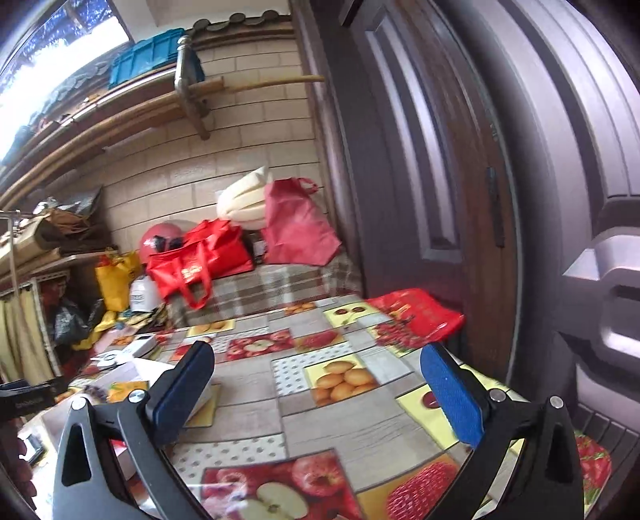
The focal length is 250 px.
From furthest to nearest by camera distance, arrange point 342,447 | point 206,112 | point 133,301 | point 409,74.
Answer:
point 206,112 → point 133,301 → point 409,74 → point 342,447

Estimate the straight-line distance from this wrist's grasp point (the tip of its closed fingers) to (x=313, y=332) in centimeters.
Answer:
44.7

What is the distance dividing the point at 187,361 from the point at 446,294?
0.78 meters

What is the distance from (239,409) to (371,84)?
116.2 centimetres

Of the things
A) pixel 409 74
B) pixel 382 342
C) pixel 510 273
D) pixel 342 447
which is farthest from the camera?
pixel 409 74

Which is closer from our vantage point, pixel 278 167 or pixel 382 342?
pixel 382 342

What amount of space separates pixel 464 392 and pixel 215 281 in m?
0.86

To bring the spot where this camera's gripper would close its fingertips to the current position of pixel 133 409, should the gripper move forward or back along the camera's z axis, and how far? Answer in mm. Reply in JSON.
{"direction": "back", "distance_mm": 74}

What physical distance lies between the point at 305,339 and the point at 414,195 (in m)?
0.60

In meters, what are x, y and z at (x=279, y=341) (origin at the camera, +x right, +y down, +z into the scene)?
(-0.089, 0.161, 0.549)

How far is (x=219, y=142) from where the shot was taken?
1.07 metres

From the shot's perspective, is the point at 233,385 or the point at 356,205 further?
the point at 356,205

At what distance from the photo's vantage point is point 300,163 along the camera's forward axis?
1.17 m

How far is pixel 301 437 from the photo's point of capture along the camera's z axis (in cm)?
25.2

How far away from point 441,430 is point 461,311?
52.2cm

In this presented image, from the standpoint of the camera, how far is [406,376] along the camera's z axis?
331 mm

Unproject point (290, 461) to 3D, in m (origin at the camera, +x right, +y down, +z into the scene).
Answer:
(-0.030, 0.211, 0.213)

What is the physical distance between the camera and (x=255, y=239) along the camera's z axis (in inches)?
39.96

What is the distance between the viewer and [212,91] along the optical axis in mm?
685

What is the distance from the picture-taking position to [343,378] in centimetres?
36.5

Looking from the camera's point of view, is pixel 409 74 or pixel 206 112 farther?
pixel 206 112

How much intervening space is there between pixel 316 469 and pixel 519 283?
0.41 meters

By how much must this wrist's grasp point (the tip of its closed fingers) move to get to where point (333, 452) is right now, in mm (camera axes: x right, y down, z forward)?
(17, 166, 91)

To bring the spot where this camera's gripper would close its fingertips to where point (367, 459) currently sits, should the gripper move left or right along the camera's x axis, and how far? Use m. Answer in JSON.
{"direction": "right", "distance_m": 0.052}

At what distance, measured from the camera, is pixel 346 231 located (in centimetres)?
97.5

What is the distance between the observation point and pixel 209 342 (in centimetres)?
59.1

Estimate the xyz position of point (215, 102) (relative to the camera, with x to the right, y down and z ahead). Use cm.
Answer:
(-55.4, -91.7, 102.4)
